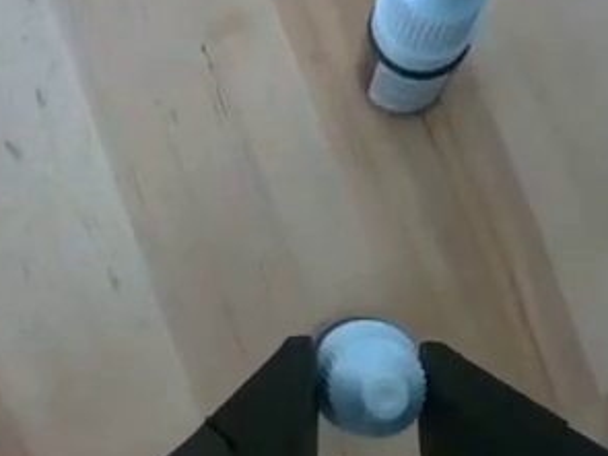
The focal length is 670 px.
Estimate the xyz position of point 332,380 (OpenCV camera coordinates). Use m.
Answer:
(0.004, 0.022, 0.095)

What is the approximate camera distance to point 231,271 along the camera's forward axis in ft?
0.45

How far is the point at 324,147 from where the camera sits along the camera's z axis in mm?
139

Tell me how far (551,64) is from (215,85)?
0.07m

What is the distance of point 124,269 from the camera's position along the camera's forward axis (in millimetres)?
135

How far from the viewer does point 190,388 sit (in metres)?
0.13

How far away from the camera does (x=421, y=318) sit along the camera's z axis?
13.6cm

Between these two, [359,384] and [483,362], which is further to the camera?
[483,362]

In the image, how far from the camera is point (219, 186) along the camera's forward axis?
0.14 m

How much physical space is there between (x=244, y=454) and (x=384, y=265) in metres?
0.07

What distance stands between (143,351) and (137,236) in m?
0.02

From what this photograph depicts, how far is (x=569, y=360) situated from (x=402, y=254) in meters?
0.04

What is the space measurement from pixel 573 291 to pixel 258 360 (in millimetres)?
66

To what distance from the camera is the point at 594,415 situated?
13.4cm

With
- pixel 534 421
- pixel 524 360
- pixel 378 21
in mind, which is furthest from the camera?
pixel 524 360

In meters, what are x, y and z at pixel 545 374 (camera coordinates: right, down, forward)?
(0.049, 0.030, 0.135)

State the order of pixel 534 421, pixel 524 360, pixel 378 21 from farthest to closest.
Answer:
pixel 524 360, pixel 378 21, pixel 534 421

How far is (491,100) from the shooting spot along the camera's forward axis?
14.2 centimetres

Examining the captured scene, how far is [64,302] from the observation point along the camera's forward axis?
0.441 ft

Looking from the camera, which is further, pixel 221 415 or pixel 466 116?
pixel 466 116

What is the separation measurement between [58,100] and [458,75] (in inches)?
3.30

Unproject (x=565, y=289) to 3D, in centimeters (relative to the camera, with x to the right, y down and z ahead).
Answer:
(5.4, 1.3, 13.7)
